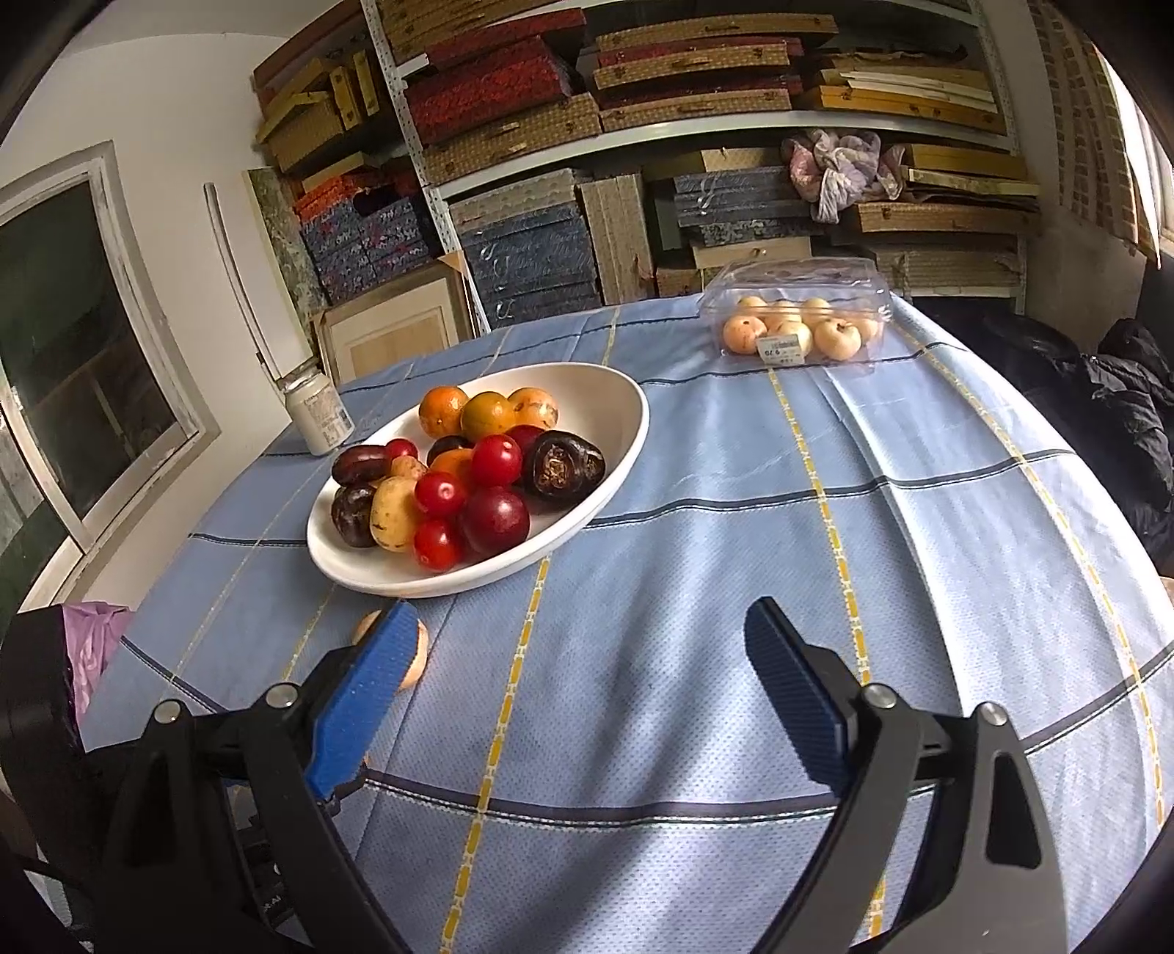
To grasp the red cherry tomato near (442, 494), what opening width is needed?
2.9cm or so.

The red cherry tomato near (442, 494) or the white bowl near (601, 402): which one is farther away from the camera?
The white bowl is the more distant one.

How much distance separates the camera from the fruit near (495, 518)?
The camera is 23.1cm from the fruit near (495, 518).

